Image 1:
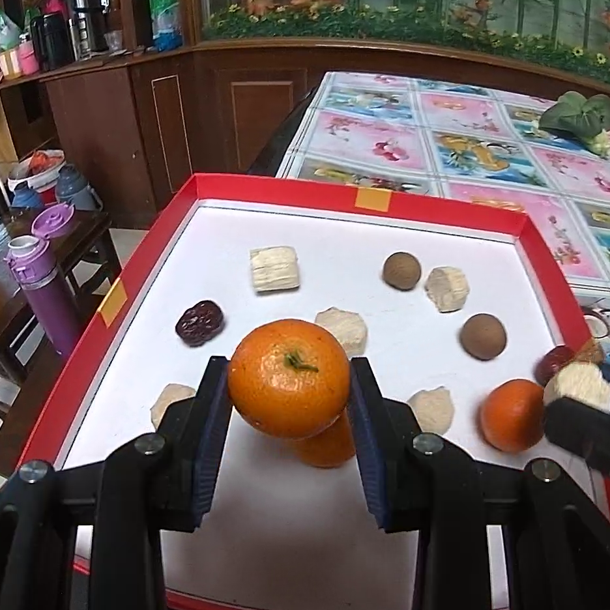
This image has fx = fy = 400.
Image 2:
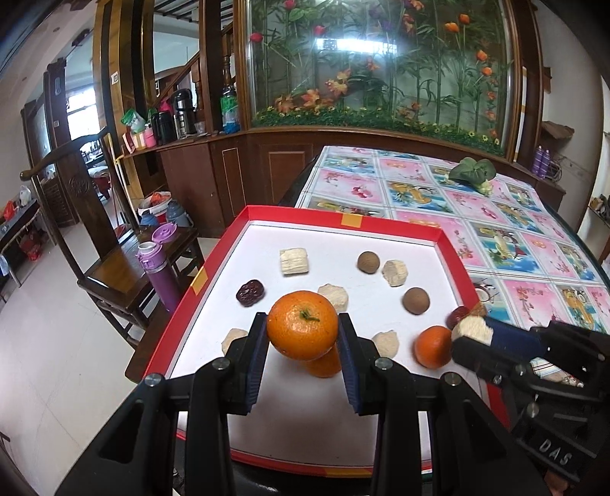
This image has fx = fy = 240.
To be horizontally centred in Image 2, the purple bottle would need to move right.
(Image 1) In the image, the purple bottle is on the left.
